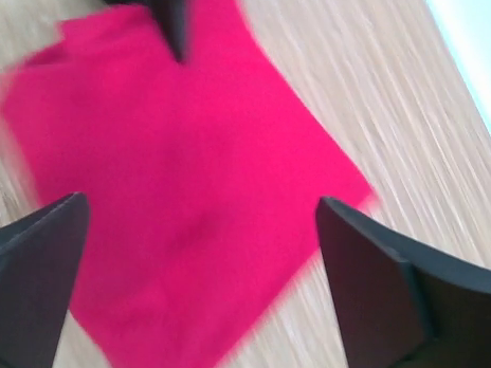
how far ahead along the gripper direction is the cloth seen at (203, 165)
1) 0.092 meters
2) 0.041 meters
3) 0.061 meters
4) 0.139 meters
1
